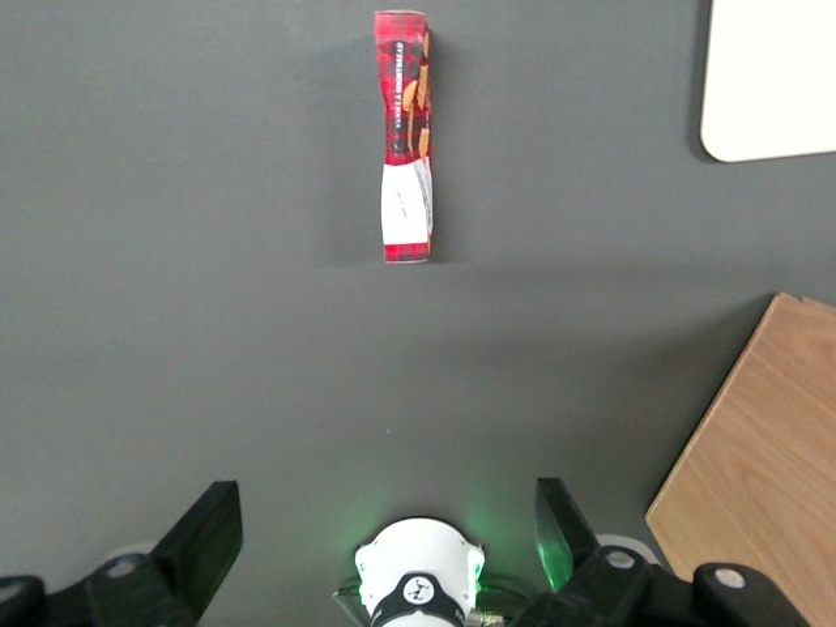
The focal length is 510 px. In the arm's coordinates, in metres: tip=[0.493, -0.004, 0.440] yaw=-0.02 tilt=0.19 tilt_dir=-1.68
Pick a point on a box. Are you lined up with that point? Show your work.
Box: pixel (404, 136)
Spot straight below the gripper: (412, 246)
Offset right in the picture ~ -0.005 m
Offset up in the picture ~ 0.102 m
Picture right, in the arm's axes = (cos(yaw), sin(yaw)) = (cos(-0.02), sin(-0.02)) = (1.000, -0.020)
Picture up, in the arm's axes = (-sin(yaw), cos(yaw)) = (0.020, 1.000)
Move = offset right * picture right + offset up * picture up = -0.005 * (1.000, -0.020) + 0.102 * (0.020, 1.000) = (-0.003, 0.102) m
Target = tip + move = (0.493, -0.004) + (-0.003, 0.102) = (0.490, 0.098) m
Length of the move = sqrt((-0.003)**2 + 0.102**2) = 0.102 m
Lined up (within 0.02 m)? 0.102 >= 0.02, so no
